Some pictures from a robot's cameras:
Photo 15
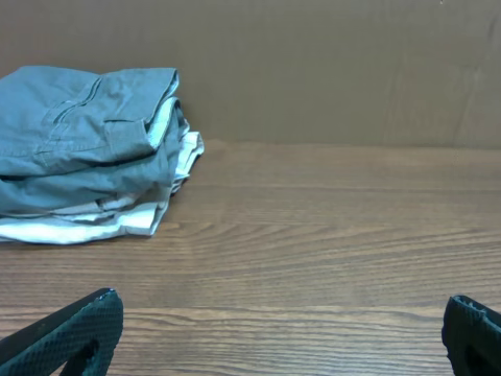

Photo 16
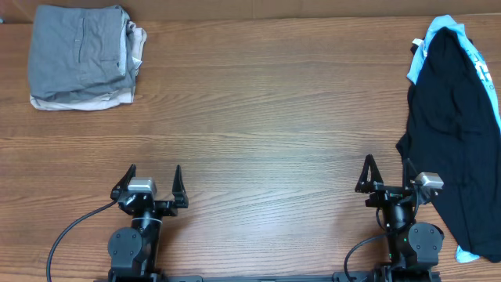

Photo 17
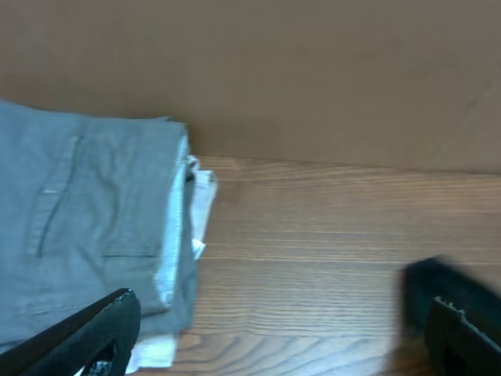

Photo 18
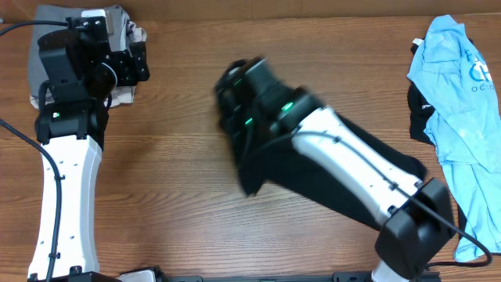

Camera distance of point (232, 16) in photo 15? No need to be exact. 51 cm
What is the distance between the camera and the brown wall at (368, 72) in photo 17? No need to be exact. 37 cm
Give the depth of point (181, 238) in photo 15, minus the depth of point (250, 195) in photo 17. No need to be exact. -10 cm
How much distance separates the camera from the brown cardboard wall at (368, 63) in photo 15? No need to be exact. 53 cm
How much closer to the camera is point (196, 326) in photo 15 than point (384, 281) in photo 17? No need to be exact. 13 cm
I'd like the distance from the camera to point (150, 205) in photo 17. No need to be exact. 33 cm
